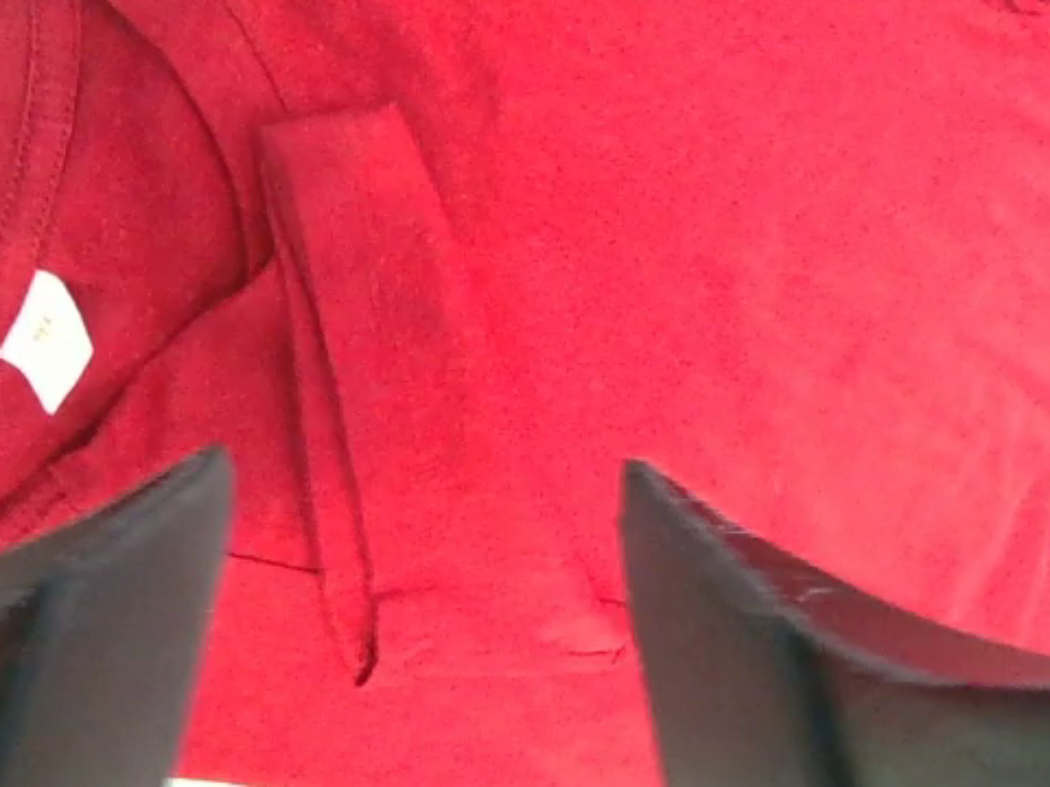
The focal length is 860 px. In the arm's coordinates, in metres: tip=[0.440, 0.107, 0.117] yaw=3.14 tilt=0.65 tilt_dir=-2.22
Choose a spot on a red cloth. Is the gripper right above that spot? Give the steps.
Red cloth: pixel (462, 175)
Where the gripper would land: (287, 314)
Error right in the image ≈ 0.052 m
Error up in the image ≈ 0.034 m
Image right, in the arm's axes = (cos(yaw), sin(yaw)) = (cos(3.14), sin(3.14)) = (-1.000, 0.002)
Image up, in the arm's axes = (-sin(yaw), cos(yaw)) = (-0.002, -1.000)
Move = error right · image right + error up · image up = 0.052 · (-1.000, 0.002) + 0.034 · (-0.002, -1.000) = (-0.052, -0.034) m
Goal = tip + move = (0.440, 0.107) + (-0.052, -0.034) = (0.388, 0.073) m
Length of the move = √((-0.052)² + (-0.034)²) = 0.062 m
Lined up (within 0.02 m)? 0.062 ≥ 0.02, so no
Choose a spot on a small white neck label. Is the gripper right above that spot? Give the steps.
Small white neck label: pixel (49, 346)
Where the gripper would land: (287, 314)
Error right in the image ≈ -0.060 m
Error up in the image ≈ -0.001 m
Image right, in the arm's axes = (cos(yaw), sin(yaw)) = (cos(3.14), sin(3.14)) = (-1.000, 0.002)
Image up, in the arm's axes = (-sin(yaw), cos(yaw)) = (-0.002, -1.000)
Move = error right · image right + error up · image up = -0.060 · (-1.000, 0.002) + (-0.001) · (-0.002, -1.000) = (0.060, 0.001) m
Goal = tip + move = (0.440, 0.107) + (0.060, 0.001) = (0.500, 0.108) m
Length of the move = √(0.060² + 0.001²) = 0.060 m
Lined up (within 0.02 m)? 0.060 ≥ 0.02, so no
